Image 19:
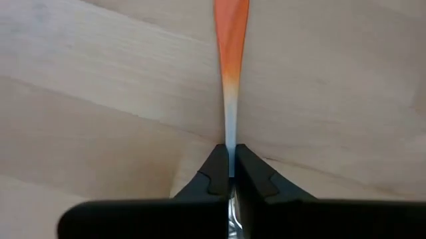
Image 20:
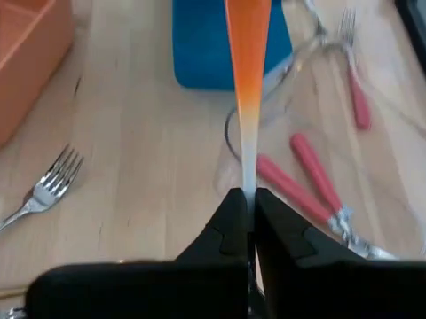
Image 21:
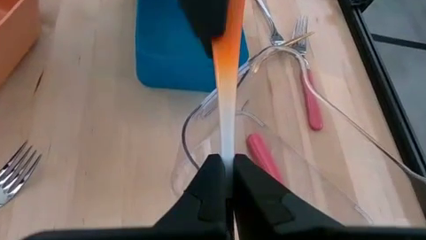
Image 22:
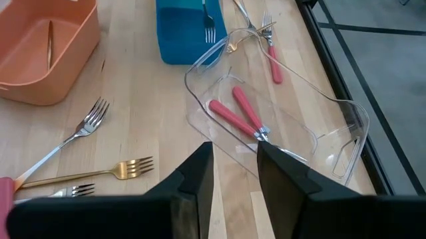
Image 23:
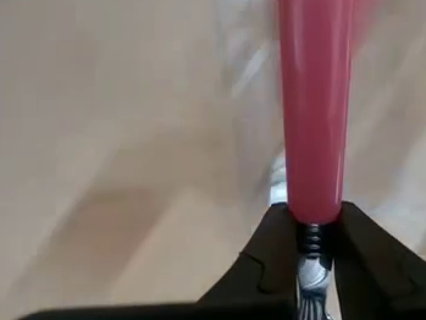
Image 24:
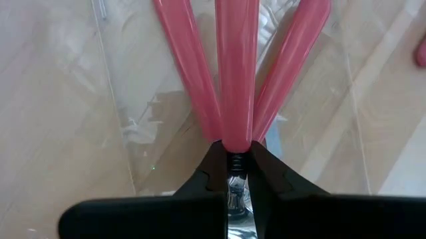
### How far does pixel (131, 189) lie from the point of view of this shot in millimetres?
roughly 120 mm

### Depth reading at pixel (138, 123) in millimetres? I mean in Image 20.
roughly 309 mm

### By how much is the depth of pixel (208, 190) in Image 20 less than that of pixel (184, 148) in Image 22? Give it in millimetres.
61 mm

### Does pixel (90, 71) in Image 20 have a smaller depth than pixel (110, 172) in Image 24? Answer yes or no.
no

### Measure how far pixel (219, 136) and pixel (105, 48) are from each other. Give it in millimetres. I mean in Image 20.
roughly 172 mm

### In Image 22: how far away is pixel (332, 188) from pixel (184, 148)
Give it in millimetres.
roughly 305 mm

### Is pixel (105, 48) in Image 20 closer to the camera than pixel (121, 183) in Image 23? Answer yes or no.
no

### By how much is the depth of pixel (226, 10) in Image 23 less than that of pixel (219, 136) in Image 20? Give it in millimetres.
89 mm

